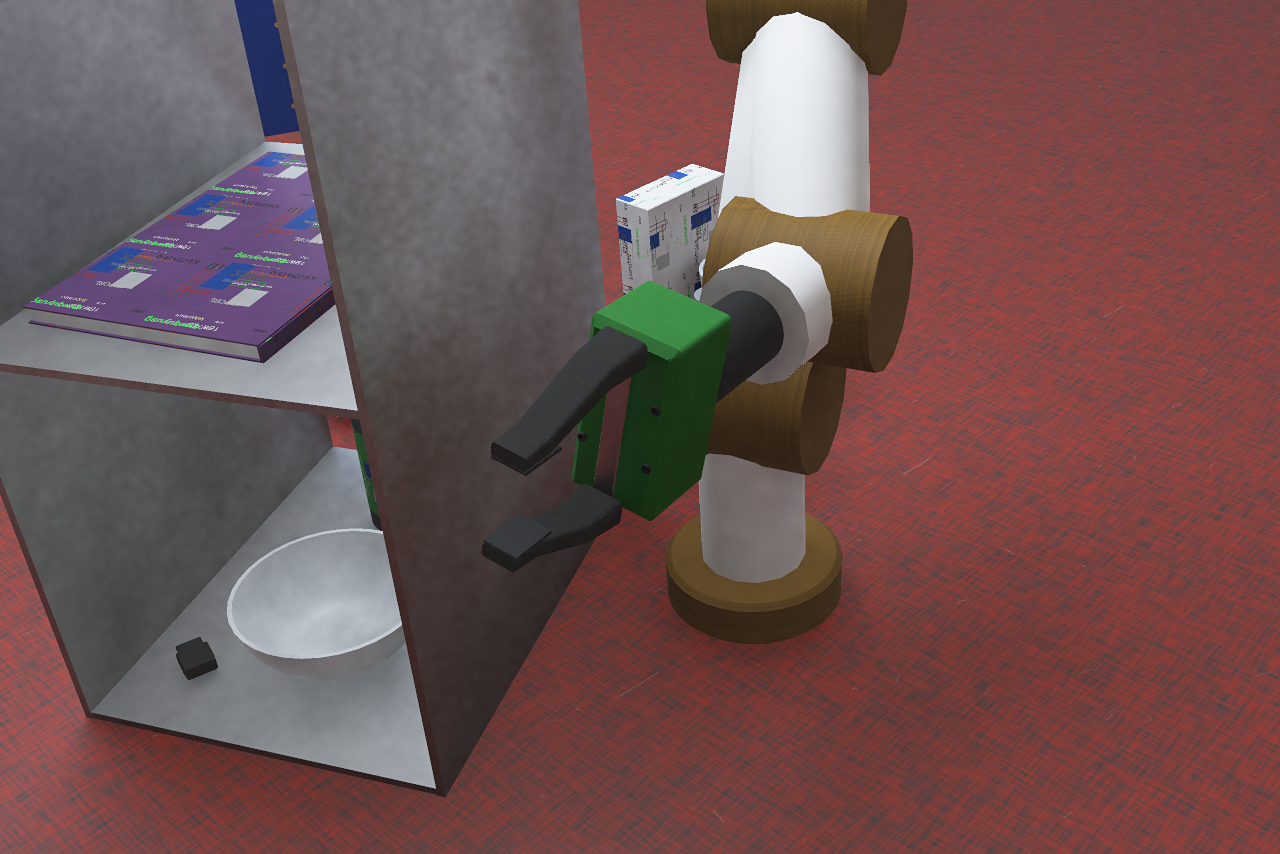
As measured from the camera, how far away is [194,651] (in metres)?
0.935

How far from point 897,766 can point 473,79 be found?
465 millimetres

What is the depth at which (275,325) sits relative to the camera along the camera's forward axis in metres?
0.744

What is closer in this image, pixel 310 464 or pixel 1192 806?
pixel 1192 806

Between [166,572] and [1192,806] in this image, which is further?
[166,572]

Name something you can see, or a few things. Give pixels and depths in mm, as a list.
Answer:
- plug [195, 658]: 929 mm

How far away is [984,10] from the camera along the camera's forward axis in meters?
2.052

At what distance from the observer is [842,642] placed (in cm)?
92.2

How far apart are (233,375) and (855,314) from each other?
336mm

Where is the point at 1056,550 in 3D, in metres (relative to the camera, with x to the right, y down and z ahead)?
(0.296, 0.088, 0.988)

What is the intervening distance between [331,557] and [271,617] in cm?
5.9

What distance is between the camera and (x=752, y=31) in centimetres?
83.8

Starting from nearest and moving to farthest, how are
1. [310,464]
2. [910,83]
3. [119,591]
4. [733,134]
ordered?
[733,134], [119,591], [310,464], [910,83]

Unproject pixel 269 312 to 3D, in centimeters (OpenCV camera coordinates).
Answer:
(-20.2, -6.2, 75.8)

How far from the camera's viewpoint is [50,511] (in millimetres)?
847

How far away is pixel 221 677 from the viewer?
36.43 inches

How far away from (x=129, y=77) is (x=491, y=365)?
29.7 cm

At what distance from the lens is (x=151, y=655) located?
3.113 ft
